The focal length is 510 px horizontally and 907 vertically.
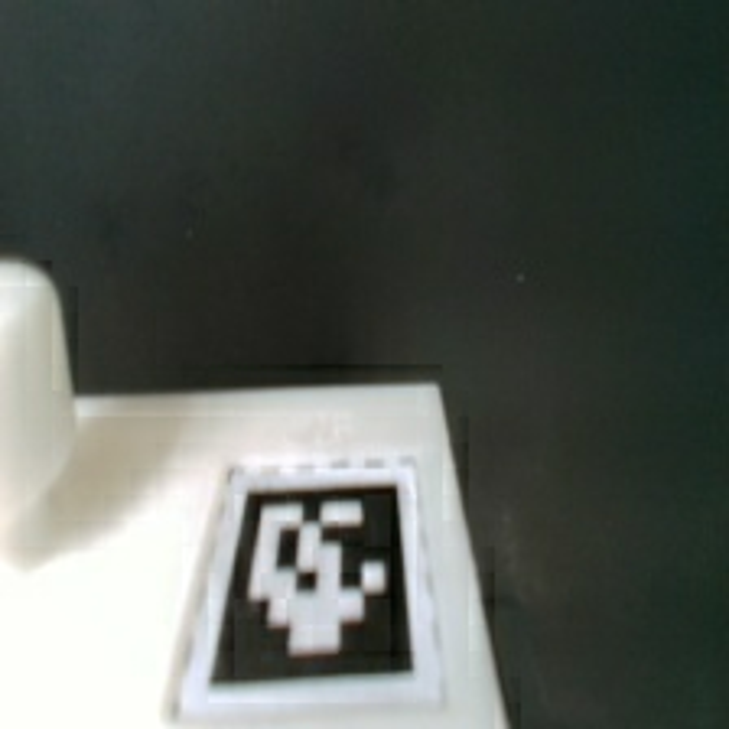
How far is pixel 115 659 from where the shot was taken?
2.48 inches

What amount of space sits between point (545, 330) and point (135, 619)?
10.7cm

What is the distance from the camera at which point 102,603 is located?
6.8cm

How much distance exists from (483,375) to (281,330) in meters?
0.055

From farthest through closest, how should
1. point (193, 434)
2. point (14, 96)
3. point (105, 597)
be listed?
1. point (14, 96)
2. point (193, 434)
3. point (105, 597)

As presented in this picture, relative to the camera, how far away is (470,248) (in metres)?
0.132

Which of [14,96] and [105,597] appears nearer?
[105,597]

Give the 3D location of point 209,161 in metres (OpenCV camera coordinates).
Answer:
(-0.039, -0.027, 0.125)

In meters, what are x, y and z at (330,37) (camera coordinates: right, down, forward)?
(-0.009, -0.042, 0.120)

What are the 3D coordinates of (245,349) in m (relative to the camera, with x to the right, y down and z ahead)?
(-0.033, -0.001, 0.136)

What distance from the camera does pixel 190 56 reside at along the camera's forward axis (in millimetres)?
120

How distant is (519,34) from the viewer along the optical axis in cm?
12.1

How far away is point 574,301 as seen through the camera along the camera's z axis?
13.6 centimetres

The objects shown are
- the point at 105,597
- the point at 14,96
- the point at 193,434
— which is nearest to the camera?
the point at 105,597

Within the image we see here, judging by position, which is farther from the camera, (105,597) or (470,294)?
(470,294)

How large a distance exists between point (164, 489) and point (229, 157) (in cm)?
5.8

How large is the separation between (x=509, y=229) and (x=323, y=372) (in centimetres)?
5.3

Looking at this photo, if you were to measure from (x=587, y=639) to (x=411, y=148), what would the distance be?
0.102 meters

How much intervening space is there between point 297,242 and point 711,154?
104 mm

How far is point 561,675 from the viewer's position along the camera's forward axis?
0.533 ft

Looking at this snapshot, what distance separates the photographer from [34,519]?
78 millimetres

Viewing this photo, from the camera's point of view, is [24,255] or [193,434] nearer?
[193,434]

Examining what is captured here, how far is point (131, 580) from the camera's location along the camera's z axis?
71 millimetres
